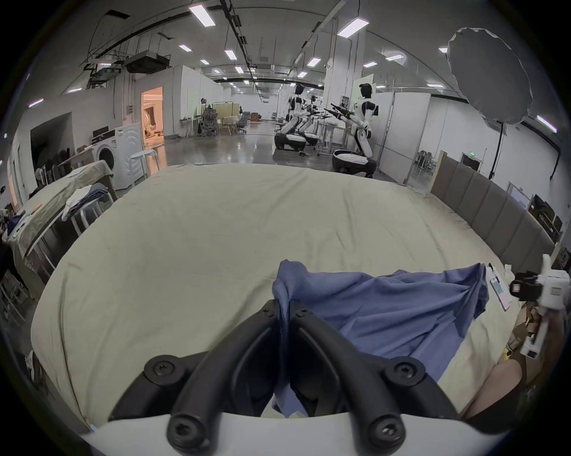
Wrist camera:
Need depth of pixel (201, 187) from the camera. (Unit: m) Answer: 0.604 meters.
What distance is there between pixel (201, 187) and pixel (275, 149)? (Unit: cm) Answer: 354.0 centimeters.
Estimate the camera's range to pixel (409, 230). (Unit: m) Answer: 0.510 meters.
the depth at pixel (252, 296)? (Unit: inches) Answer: 10.5 inches.
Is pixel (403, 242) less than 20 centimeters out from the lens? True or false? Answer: False.
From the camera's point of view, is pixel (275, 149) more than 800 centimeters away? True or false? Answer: False.
